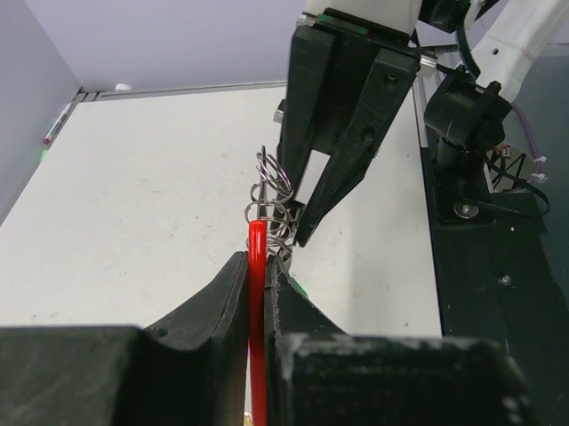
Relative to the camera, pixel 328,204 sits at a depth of 0.244 meters.
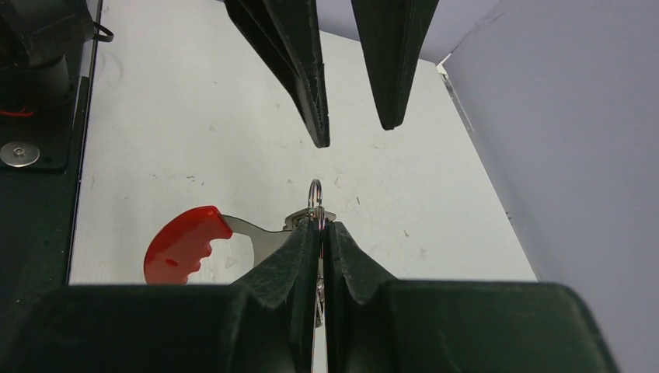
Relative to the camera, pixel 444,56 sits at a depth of 0.867 meters.
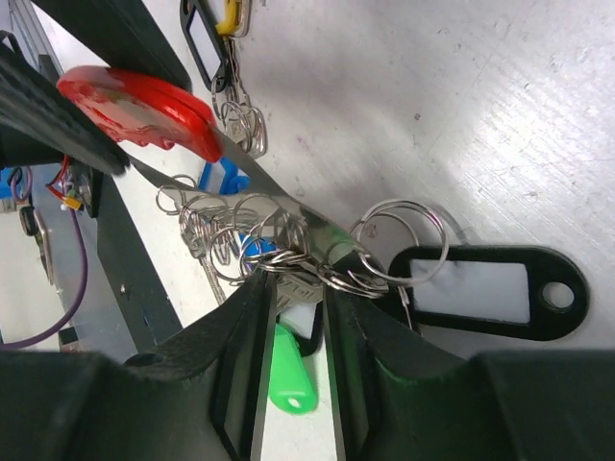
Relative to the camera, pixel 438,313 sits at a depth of 0.120 meters.
